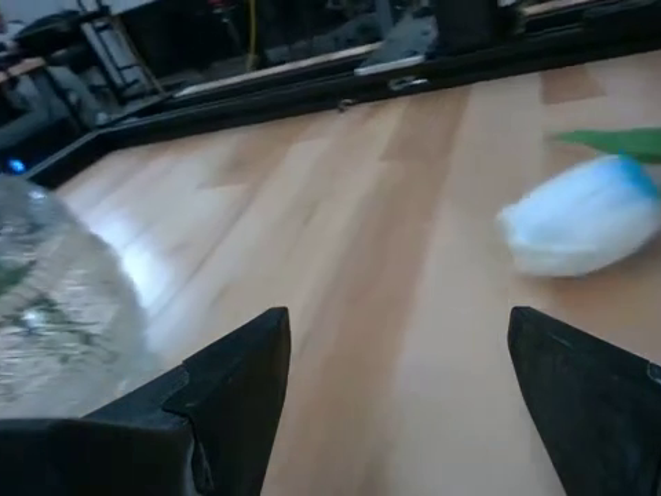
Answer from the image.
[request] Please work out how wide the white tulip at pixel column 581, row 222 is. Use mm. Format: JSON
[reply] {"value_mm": 32}
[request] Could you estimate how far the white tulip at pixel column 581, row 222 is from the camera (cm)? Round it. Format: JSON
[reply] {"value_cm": 13}
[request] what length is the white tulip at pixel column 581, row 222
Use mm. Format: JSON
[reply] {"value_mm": 46}
